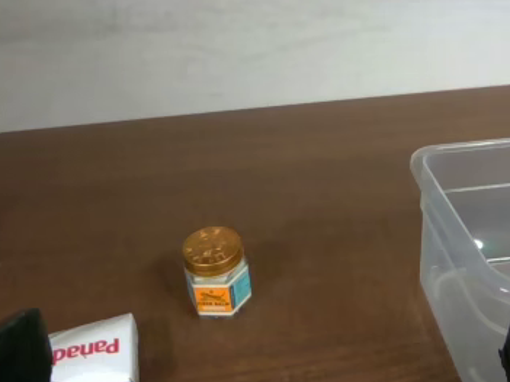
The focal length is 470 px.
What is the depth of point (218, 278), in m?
0.29
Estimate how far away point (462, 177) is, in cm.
30.0
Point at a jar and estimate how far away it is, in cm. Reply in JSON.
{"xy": [214, 252], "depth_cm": 29.7}
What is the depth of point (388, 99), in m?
0.62
